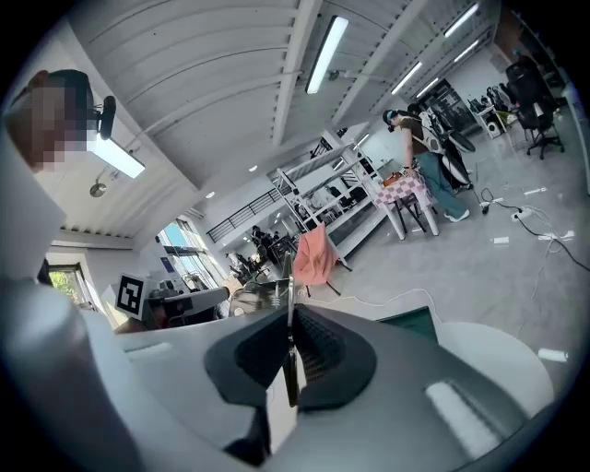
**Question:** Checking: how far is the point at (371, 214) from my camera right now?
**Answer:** It's roughly 322.9 cm from the lens.

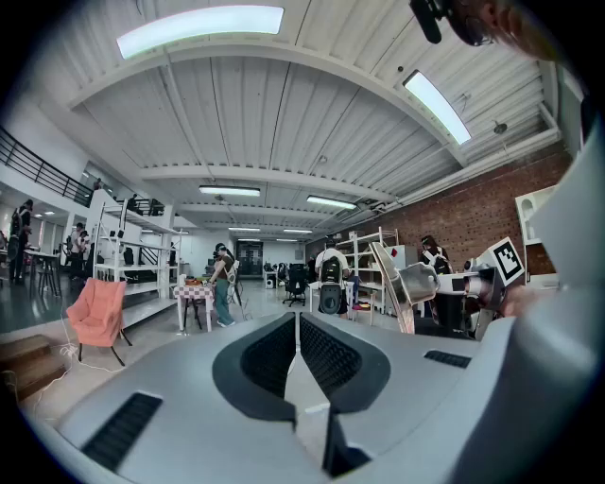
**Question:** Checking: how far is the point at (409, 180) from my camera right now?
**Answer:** It's roughly 250.3 cm from the lens.

